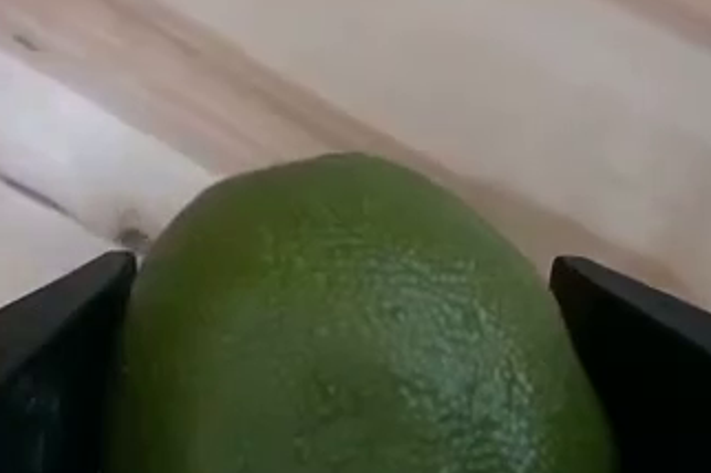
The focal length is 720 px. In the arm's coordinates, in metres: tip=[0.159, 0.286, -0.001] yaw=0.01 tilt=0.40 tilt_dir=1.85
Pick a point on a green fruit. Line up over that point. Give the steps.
Green fruit: at (356, 412)
Where the gripper would land: (359, 289)
Gap right in the image: about 0.001 m
Gap up in the image: about -0.008 m
Image right, in the arm's axes = (cos(yaw), sin(yaw)) = (cos(0.01), sin(0.01)) = (1.000, 0.010)
Image up, in the arm's axes = (-sin(yaw), cos(yaw)) = (-0.010, 1.000)
Move = gap right * image right + gap up * image up = 0.001 * (1.000, 0.010) + (-0.008) * (-0.010, 1.000) = (0.001, -0.008) m
Goal = tip + move = (0.159, 0.286) + (0.001, -0.008) = (0.160, 0.278) m
Length of the move = sqrt(0.001^2 + (-0.008)^2) = 0.008 m
Lined up before moving (within 0.02 m)? 0.008 < 0.02, so yes
